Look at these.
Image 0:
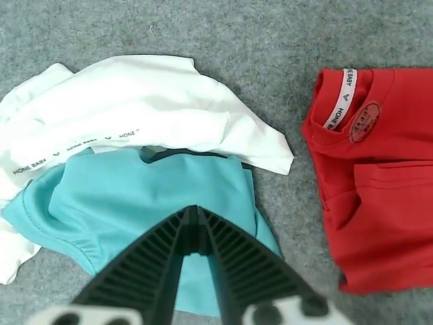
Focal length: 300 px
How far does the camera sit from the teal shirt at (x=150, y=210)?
219 millimetres.
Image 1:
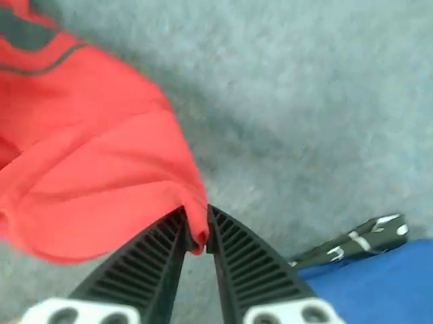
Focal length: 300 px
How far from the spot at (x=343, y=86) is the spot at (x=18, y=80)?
290 millimetres.
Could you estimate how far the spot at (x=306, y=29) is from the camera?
312 millimetres.
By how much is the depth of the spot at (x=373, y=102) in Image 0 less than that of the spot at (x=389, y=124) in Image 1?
97 millimetres.
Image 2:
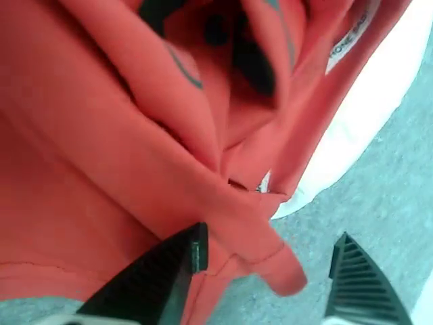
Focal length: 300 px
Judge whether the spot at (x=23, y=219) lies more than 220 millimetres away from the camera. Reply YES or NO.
NO.
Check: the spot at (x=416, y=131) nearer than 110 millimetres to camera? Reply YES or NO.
NO.
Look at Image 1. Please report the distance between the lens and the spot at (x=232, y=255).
101 millimetres.
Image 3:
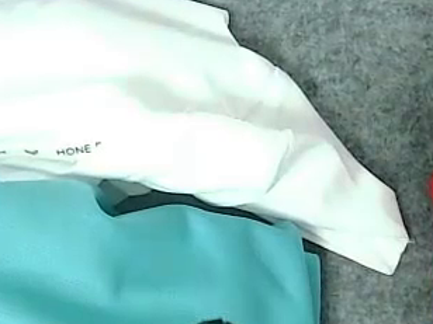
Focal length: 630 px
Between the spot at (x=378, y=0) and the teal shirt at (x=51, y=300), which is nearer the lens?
The teal shirt at (x=51, y=300).
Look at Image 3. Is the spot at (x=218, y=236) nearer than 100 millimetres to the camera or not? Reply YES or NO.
NO.
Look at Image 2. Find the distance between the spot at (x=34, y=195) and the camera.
129 millimetres.
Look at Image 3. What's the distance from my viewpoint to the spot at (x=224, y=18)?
275 millimetres.
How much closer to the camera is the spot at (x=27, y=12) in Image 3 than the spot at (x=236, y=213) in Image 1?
53 millimetres.
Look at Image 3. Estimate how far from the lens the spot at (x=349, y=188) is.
255 millimetres.
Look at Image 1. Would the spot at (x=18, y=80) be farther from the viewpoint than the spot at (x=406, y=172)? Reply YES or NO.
NO.
